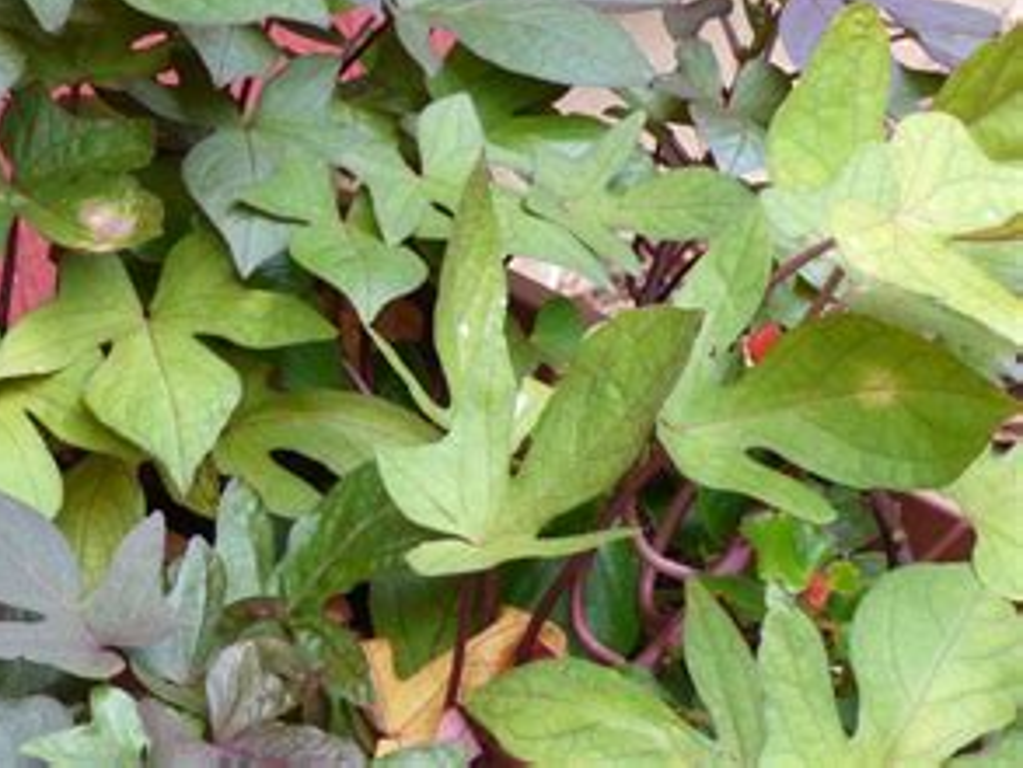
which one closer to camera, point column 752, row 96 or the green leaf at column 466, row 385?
green leaf at column 466, row 385
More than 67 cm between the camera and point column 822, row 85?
yes
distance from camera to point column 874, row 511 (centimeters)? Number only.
145.3
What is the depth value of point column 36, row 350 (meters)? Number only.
1.406
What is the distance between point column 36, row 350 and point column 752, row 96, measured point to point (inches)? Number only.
11.8
